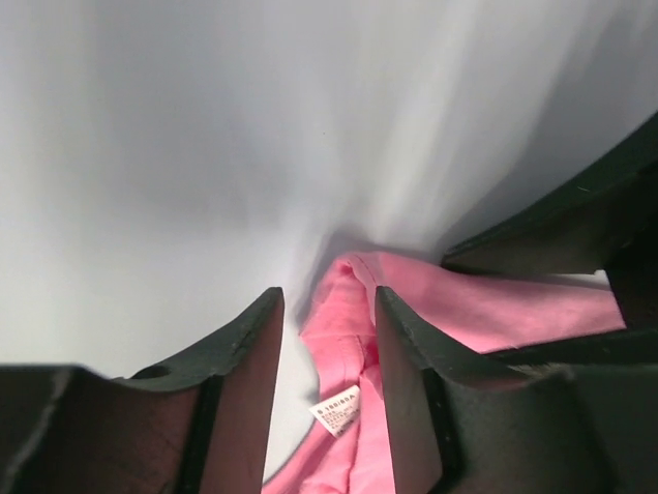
Checking the white label near (338,411) against the spot at (207,352), the farther from the camera turns out to be the white label near (338,411).
Straight-line distance, the white label near (338,411) to the spot at (578,203): 15.8 centimeters.
The z-distance from the camera to the spot at (602,170) is 14.9 centimeters.
From the look of it, the spot at (578,203) is 15.1 centimeters from the camera.
The scene depth at the spot at (608,153) is 15.0 centimeters.
The spot at (545,61) sits deeper in the scene than the spot at (96,425), by 12.3 centimeters.
